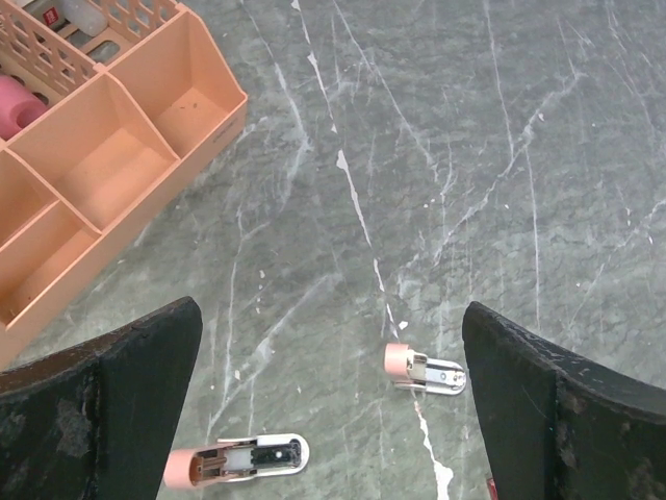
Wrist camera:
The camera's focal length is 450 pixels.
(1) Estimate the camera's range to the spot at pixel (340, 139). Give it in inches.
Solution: 17.3 inches.
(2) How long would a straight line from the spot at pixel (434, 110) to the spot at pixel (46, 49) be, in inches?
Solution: 13.9 inches.
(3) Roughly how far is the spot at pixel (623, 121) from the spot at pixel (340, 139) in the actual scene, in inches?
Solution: 15.1 inches.
